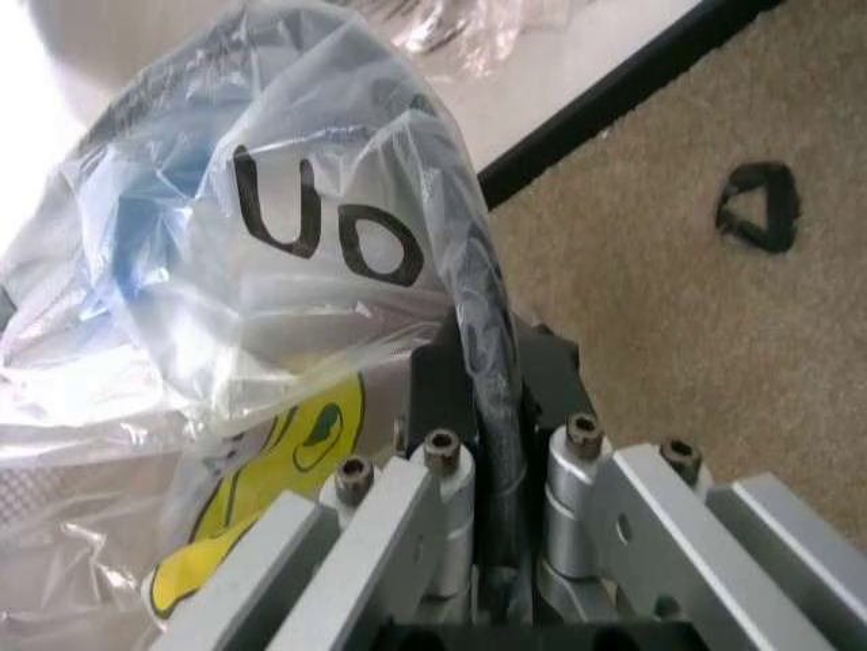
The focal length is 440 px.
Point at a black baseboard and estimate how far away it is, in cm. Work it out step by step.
Pixel: (621, 91)
Edges: (612, 70), (637, 105)
Size in the image = √((637 - 612)² + (105 - 70)²) = 43 px
Actual size ≈ 4.4 cm
Depth = focal length × actual size / size in the image = 440 × 4.4 / 43 = 45.0 cm
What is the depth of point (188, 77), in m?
0.135
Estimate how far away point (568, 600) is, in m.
0.089
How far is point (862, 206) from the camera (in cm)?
34.0
